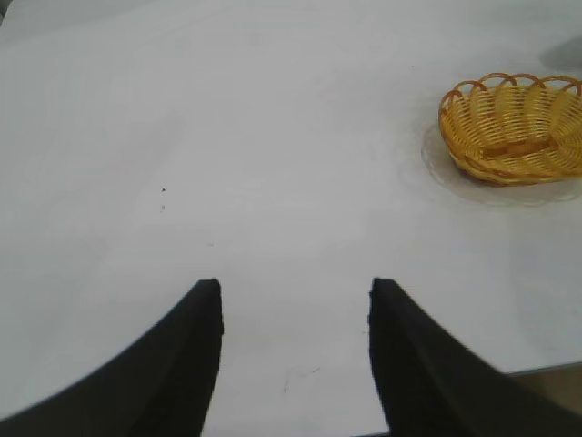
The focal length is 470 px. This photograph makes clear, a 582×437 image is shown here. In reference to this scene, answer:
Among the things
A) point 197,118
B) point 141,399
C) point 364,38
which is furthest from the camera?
point 364,38

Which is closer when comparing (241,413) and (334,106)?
(241,413)

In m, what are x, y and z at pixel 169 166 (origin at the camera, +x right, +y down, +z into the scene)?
(-0.116, -0.037, 0.430)

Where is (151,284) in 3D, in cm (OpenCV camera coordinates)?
(-11.1, 6.0, 36.2)

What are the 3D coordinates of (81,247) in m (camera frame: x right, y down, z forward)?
(-0.173, 0.033, 0.380)

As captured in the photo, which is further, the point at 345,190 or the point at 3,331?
the point at 345,190

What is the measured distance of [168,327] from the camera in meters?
0.09

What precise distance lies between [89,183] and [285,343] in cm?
22.6

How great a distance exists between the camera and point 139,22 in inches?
21.94

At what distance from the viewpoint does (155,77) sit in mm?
500

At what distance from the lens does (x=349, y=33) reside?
1.797ft

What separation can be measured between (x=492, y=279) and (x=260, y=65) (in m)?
0.32

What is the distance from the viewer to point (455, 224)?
0.39 metres

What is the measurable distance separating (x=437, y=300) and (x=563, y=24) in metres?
0.41

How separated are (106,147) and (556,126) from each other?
41.4 cm

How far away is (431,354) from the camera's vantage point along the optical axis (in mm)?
85

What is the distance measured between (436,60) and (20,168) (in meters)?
0.43

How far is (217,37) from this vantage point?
541mm

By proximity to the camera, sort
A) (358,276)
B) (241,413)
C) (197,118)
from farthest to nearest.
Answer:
(197,118), (358,276), (241,413)

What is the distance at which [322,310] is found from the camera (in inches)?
13.75

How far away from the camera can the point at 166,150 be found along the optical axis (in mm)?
441

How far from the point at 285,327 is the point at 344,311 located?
0.04m

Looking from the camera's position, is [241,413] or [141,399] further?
[241,413]
